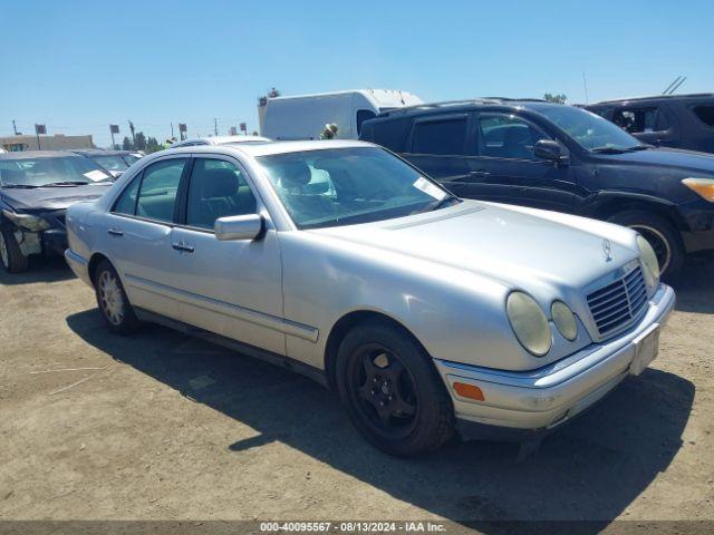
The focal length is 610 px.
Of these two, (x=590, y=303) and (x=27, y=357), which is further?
(x=27, y=357)

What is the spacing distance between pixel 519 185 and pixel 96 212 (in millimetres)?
3908

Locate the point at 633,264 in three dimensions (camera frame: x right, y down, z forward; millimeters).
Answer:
(1504, -15, 3348)

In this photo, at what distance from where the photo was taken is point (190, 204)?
13.6 feet

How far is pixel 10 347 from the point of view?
16.9 feet

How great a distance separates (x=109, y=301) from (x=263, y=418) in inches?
87.3

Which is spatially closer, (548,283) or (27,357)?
(548,283)

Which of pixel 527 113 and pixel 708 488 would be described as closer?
pixel 708 488

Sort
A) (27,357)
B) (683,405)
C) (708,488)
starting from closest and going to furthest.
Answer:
(708,488), (683,405), (27,357)

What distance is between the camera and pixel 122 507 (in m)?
2.84

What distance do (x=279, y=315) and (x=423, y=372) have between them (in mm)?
1009

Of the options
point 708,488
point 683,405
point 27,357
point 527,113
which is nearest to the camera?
point 708,488

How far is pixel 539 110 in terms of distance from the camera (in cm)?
622

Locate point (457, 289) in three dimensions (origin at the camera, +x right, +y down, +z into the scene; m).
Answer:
(0.44, 0.10, 2.71)

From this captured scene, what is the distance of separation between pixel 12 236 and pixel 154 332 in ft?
11.5

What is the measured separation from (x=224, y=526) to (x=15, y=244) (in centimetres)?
625

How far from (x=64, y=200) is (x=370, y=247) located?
19.8 ft

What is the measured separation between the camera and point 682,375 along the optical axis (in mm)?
3826

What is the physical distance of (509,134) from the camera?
20.6ft

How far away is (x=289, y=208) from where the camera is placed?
11.6 ft

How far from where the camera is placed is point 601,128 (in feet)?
21.1

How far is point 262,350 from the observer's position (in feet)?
12.1

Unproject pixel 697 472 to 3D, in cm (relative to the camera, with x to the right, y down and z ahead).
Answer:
(157, 94, 284)
